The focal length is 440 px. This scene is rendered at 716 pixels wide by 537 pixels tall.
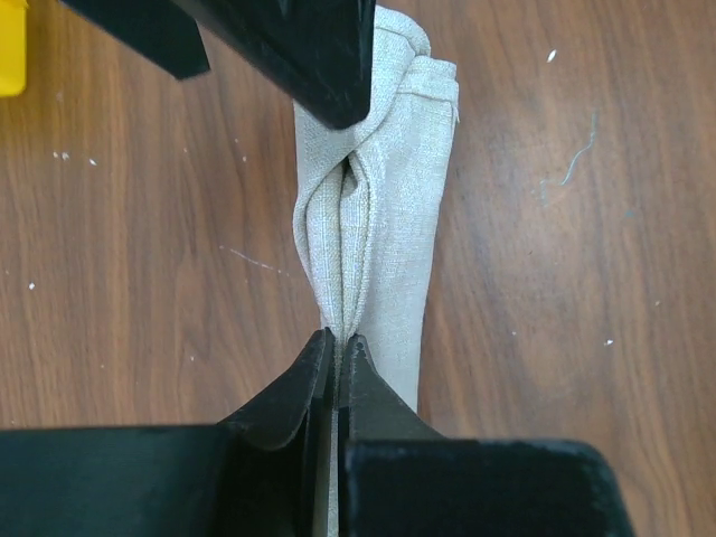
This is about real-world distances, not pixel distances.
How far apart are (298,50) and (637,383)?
0.221 metres

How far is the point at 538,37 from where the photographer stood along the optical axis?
228mm

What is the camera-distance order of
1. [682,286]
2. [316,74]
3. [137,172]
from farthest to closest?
[137,172] → [682,286] → [316,74]

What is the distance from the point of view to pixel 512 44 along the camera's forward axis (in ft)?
0.755

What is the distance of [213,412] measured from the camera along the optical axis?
247 millimetres

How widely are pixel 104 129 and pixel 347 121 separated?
0.220 meters

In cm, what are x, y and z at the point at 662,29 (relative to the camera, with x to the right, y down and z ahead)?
(15.2, -12.4, 22.0)

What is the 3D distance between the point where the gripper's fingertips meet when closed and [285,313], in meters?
0.101

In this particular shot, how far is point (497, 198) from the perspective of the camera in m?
0.229

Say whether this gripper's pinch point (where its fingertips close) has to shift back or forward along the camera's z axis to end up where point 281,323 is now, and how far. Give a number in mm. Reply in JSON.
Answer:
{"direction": "forward", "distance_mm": 95}

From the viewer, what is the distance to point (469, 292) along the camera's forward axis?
0.229m

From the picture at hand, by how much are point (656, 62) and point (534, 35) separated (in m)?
0.062

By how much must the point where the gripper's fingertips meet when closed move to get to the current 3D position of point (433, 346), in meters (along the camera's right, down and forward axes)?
(0.044, 0.015, 0.083)

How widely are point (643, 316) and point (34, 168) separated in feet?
1.183

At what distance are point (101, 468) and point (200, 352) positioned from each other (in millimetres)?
232

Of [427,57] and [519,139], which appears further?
[519,139]

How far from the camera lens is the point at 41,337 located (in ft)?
0.867

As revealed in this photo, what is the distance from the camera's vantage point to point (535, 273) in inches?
8.86

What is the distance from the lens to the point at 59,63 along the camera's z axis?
26.8cm

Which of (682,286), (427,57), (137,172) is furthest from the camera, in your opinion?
(137,172)

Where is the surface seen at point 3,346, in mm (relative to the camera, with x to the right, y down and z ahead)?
(-225, 46, 268)

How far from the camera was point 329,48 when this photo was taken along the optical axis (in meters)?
0.096

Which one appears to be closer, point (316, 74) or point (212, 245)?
point (316, 74)

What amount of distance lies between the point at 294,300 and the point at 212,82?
13.7cm

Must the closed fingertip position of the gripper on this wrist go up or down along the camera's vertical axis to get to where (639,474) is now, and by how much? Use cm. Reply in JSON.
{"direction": "down", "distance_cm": 7.7}

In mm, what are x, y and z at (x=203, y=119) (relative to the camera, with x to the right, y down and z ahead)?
(-95, -89, 253)

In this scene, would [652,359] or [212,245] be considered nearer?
[652,359]
